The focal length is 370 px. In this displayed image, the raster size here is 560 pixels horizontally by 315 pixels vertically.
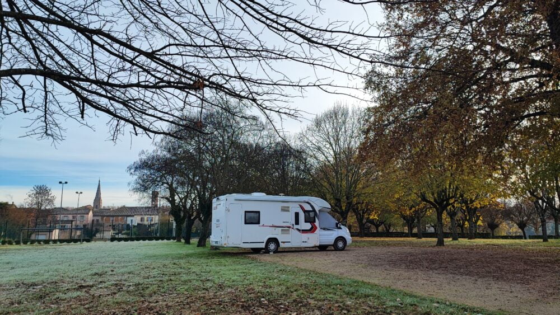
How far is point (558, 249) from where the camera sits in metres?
17.9

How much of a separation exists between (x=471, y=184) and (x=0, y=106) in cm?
2512

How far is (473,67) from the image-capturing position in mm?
10617

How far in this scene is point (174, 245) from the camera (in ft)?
91.5

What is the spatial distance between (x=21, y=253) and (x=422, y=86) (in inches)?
894

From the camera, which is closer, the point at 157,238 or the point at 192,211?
the point at 192,211

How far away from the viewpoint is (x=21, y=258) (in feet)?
56.1

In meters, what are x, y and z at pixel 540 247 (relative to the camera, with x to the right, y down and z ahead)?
(13.98, 4.84, 20.09)

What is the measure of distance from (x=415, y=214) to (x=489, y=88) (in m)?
34.3

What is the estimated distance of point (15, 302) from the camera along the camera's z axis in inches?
250

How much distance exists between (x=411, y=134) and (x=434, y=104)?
1.08 meters

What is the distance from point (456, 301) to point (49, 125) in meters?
6.64

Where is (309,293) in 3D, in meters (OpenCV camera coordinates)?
(0.53, 2.45, 6.73)

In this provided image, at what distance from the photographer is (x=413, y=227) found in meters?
62.5

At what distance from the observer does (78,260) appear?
48.9ft

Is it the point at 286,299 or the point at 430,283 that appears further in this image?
the point at 430,283

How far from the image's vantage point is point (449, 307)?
5.71m

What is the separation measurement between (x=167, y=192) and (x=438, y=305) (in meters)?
27.3

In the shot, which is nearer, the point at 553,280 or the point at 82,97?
the point at 82,97

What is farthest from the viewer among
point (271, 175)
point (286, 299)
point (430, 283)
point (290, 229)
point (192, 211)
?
point (192, 211)

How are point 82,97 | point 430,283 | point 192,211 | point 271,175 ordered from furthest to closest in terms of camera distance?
1. point 192,211
2. point 271,175
3. point 430,283
4. point 82,97

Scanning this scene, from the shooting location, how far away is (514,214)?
4738 cm

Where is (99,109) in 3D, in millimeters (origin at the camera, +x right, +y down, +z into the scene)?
(-1921, -514, 3990)
